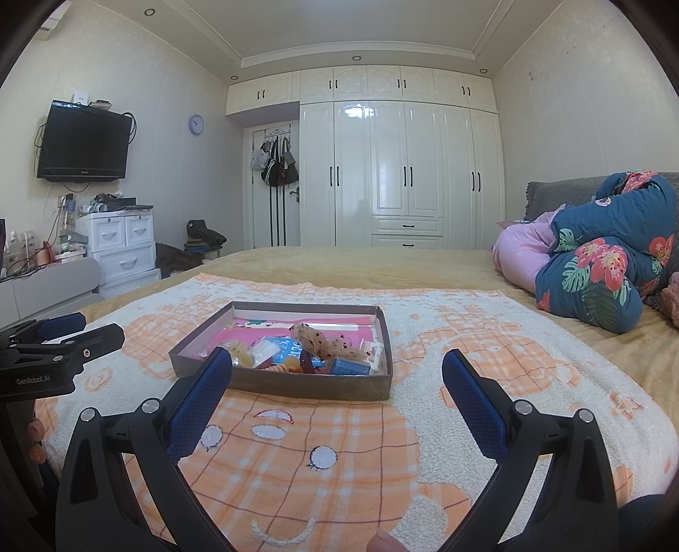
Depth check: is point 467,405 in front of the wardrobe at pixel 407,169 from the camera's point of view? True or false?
True.
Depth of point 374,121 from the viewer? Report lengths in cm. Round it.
The depth is 249 cm.
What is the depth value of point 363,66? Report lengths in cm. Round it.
It's about 232 cm away.
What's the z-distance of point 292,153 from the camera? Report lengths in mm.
About 3115 mm.
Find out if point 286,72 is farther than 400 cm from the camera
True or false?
False.
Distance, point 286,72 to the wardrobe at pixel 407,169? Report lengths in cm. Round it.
Somewhere around 195 cm.
